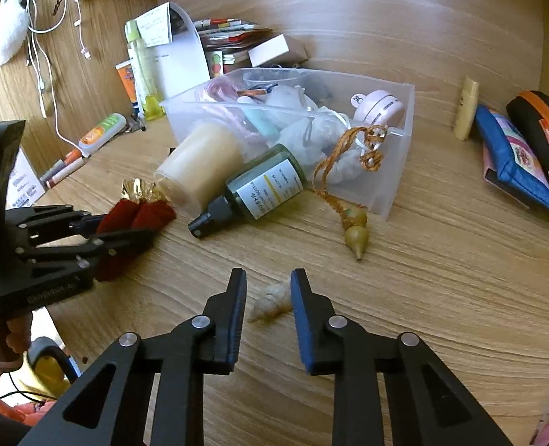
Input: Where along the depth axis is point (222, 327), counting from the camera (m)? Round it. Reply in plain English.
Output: Point (222, 327) sits 0.08 m from the camera.
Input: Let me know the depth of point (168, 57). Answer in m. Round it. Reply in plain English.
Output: Point (168, 57) is at a depth of 0.32 m.
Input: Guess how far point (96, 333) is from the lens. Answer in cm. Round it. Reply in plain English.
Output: In camera coordinates, point (96, 333) has a depth of 12 cm.
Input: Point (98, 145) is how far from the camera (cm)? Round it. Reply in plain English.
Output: In camera coordinates, point (98, 145) has a depth of 34 cm.
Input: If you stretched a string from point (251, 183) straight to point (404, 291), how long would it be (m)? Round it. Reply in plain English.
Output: Taking depth into account, point (251, 183) and point (404, 291) are 0.13 m apart.
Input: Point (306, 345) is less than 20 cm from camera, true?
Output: Yes
